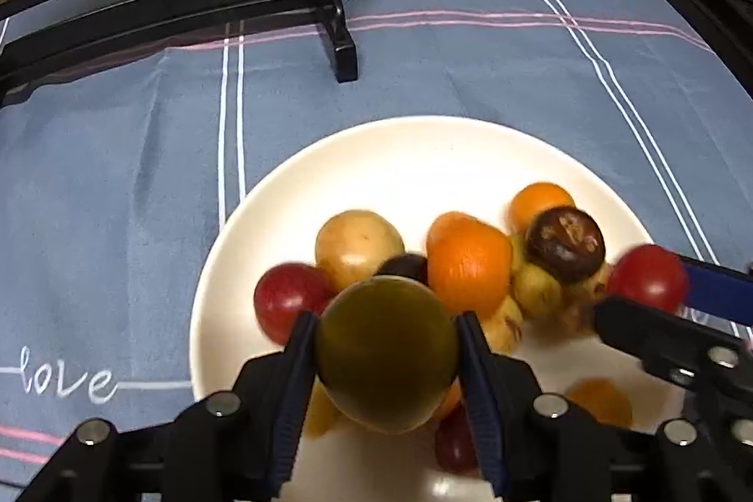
In the OpenGL convention, where the camera looks down the negative z axis, which object has the more negative z value, the dull green-brown round fruit at (388,352) or the yellowish fruit at (357,247)?
the yellowish fruit

If the yellowish fruit at (357,247) were perfectly sharp in this shot, would any blur on the dull green-brown round fruit at (388,352) come from it being behind the focus or in front of the focus?
in front of the focus

Were the photo printed and hung upside down on a wall, which of the yellowish fruit at (357,247) or the dull green-brown round fruit at (388,352) would be seen nearer the floor?
the yellowish fruit

